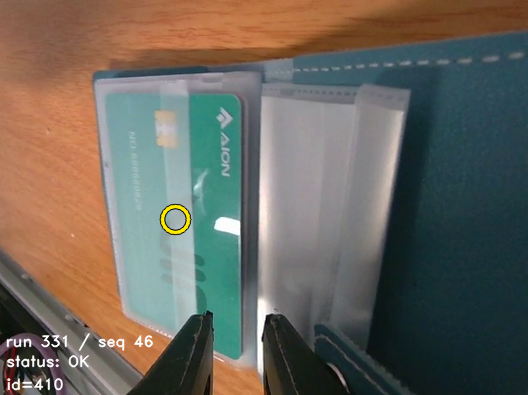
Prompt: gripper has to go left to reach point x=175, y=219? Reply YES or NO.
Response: YES

